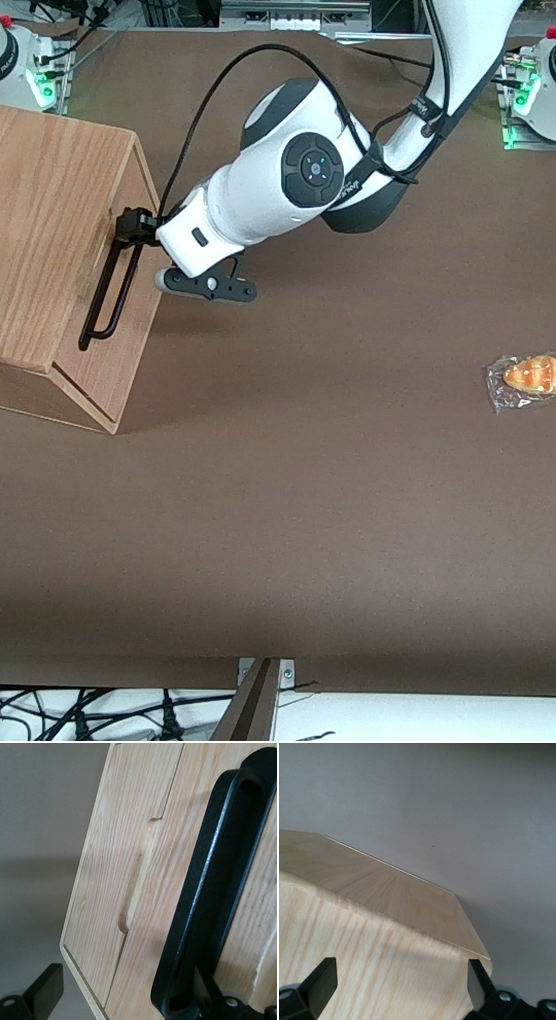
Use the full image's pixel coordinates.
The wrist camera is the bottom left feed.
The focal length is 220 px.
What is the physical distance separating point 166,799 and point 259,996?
0.534 feet

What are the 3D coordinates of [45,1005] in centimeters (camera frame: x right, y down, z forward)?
(-5.1, 6.8, 12.2)

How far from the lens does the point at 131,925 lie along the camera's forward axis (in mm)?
217

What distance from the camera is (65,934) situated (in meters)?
0.352

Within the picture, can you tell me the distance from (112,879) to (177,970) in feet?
0.502

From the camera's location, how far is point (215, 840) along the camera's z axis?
4.44 inches

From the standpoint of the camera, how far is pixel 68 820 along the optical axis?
0.325 m

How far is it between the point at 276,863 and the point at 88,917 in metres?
0.235

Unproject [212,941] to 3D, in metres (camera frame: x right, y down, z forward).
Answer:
(0.046, 0.037, 0.136)

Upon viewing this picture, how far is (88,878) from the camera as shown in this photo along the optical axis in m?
0.310

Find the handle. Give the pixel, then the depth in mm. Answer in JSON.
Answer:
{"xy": [211, 894], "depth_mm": 123}

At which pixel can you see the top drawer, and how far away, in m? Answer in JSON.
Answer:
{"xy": [235, 904], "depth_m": 0.130}

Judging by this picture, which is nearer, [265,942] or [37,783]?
[265,942]

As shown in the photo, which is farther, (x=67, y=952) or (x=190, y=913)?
(x=67, y=952)

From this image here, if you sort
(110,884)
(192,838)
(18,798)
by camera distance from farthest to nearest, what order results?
(18,798), (110,884), (192,838)

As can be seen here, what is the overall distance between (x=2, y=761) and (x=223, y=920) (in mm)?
295

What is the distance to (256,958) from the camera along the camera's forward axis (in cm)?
12.0

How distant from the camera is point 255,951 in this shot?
0.120 meters

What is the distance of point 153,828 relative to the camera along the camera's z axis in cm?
21.2
